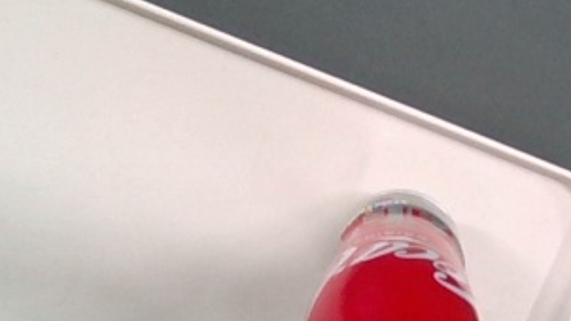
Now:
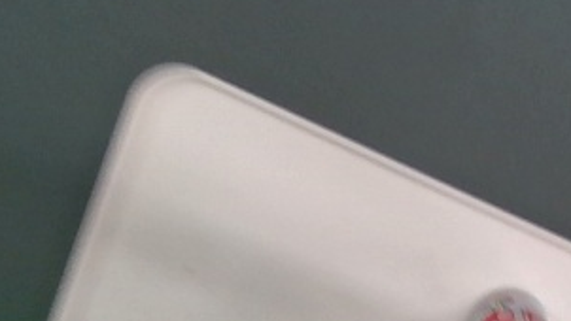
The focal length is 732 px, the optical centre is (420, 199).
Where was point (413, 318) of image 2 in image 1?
[237, 239]
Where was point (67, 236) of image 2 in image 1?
out of view
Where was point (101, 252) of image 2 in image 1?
out of view
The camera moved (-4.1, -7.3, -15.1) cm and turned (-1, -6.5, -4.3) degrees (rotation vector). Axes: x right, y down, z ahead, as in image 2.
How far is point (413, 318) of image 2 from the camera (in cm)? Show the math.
Same point in image 1: (237, 239)
Lens distortion: small
With the camera's turn undone = (237, 239) rotated by (1, 6.5, 4.3) degrees = (321, 215)
Parallax in y = 215 - 318 = -103 px
Pixels from centre = 215 - 199 = 16 px
Depth = (focal length * move down - pixels from centre * move ahead) / parallax = (732 * (-7.3) - 16 * (-15.1)) / (-103) = (-5343.6 - (-241.6)) / (-103) = -5102 / (-103) = 49.5 cm
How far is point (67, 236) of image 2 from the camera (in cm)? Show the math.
Same point in image 1: out of view, so can't triangulate
Depth: about 48.1 cm
